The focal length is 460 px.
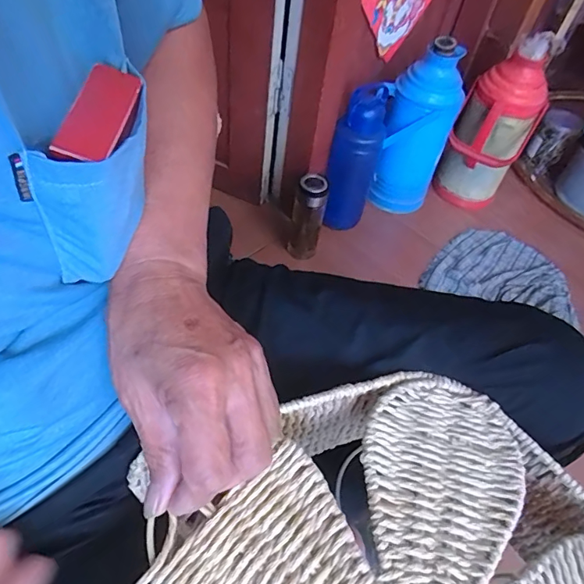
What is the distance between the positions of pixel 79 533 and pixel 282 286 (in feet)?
0.753

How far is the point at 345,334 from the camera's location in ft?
1.171

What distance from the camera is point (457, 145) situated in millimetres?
1018

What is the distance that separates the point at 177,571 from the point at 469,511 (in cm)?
18.1

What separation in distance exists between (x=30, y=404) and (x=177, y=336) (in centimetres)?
8.4

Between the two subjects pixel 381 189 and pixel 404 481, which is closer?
pixel 404 481

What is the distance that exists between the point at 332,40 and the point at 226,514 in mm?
729

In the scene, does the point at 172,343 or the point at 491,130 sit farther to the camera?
the point at 491,130

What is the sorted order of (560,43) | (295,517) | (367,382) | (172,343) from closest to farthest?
(172,343)
(295,517)
(367,382)
(560,43)

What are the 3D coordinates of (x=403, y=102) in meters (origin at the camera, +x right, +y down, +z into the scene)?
(0.231, -0.393, 0.955)

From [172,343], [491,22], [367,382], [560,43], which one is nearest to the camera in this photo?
[172,343]

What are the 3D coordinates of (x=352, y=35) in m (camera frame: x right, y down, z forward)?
(0.111, -0.471, 0.845)

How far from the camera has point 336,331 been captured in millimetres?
359

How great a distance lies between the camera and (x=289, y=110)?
0.925m

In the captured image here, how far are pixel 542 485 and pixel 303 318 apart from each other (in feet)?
0.703

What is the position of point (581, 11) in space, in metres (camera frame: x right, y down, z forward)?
(0.685, -0.665, 1.090)

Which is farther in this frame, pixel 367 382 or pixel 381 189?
pixel 381 189

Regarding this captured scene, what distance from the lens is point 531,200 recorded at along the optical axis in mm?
1242

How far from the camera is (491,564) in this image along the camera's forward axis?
0.274m

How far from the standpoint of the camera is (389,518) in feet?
0.930

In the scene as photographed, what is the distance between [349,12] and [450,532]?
74.7 cm

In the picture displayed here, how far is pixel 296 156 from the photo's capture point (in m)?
0.954

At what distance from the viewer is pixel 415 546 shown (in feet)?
0.905
